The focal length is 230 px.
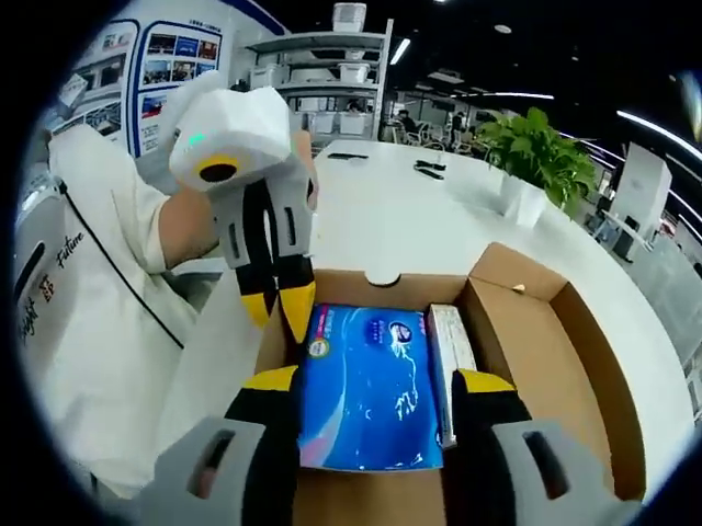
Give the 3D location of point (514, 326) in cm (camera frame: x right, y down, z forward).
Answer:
(11.8, 4.8, 15.8)

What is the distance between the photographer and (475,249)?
41.5cm

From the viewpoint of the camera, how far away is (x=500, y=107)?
12.294ft

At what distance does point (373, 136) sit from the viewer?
75.41 inches

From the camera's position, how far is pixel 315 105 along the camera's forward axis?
370.4 cm

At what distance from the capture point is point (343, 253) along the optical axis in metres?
0.36

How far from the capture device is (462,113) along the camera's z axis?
4263 millimetres

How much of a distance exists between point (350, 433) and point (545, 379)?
144mm

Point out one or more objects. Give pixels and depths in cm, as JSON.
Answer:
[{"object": "white carton", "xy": [448, 367], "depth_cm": 14.8}, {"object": "white counter", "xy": [417, 219], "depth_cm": 48.4}]

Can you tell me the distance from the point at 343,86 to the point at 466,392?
7.574 feet

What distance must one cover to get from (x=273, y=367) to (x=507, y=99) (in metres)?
6.09

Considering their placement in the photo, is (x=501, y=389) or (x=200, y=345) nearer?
(x=501, y=389)

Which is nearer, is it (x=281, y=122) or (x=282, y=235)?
(x=281, y=122)

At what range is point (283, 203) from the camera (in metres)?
0.15

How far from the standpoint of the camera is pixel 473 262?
1.235 feet

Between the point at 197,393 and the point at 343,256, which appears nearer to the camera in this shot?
the point at 197,393

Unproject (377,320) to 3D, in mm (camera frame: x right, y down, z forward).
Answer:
(6, 43, 184)

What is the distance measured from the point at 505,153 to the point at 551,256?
28.8 cm
